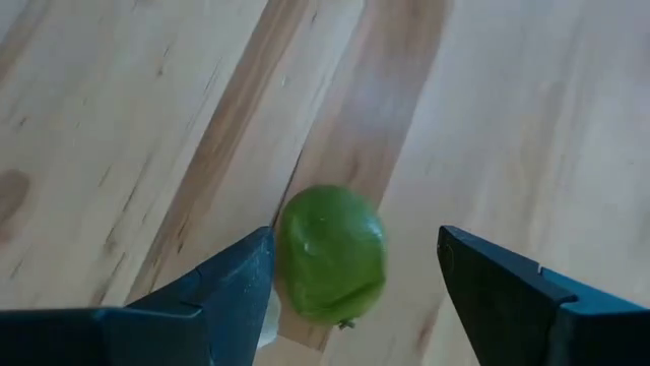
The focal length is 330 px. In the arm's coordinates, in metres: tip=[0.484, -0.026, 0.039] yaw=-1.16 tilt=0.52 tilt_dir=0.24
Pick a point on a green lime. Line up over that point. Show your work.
Green lime: pixel (330, 238)
Going straight down, the gripper lands at: (360, 240)
Gap right in the picture ~ -0.011 m
Gap up in the picture ~ 0.000 m
Picture right, in the arm's axes = (cos(yaw), sin(yaw)) = (cos(-1.16), sin(-1.16)) = (0.399, -0.917)
Picture up, in the arm's axes = (-sin(yaw), cos(yaw)) = (0.917, 0.399)
Move = gap right * picture right + gap up * picture up = -0.011 * (0.399, -0.917) + 0.000 * (0.917, 0.399) = (-0.004, 0.010) m
Goal = tip + move = (0.484, -0.026) + (-0.004, 0.010) = (0.480, -0.016) m
Distance to move = sqrt((-0.004)**2 + 0.010**2) = 0.011 m
Lined up before the move (within 0.02 m)? 0.011 < 0.02, so yes
